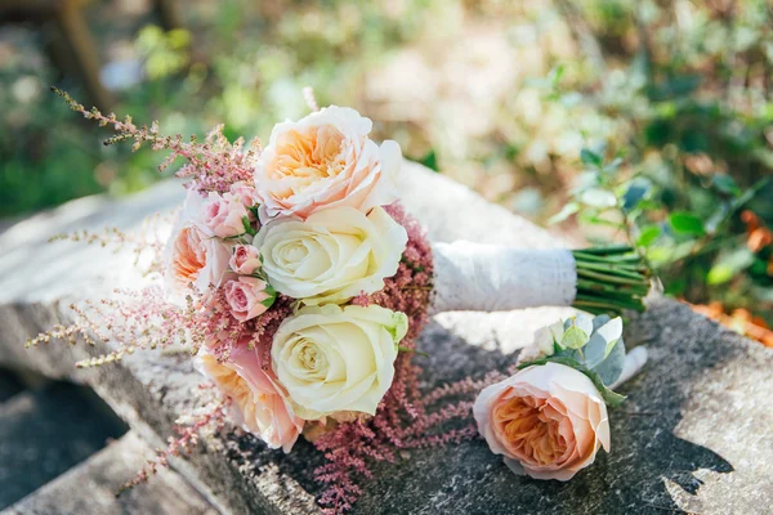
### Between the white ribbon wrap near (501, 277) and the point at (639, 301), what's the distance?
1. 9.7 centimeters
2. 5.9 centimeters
1. 9.7 centimeters

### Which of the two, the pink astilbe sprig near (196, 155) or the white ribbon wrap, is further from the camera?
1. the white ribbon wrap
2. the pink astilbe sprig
1. the white ribbon wrap

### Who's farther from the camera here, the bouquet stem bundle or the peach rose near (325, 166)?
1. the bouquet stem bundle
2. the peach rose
1. the bouquet stem bundle

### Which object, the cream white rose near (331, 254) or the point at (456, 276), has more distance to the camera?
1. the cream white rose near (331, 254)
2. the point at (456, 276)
2. the point at (456, 276)

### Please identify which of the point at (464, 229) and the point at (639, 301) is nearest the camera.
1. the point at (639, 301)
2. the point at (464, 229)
1. the point at (639, 301)

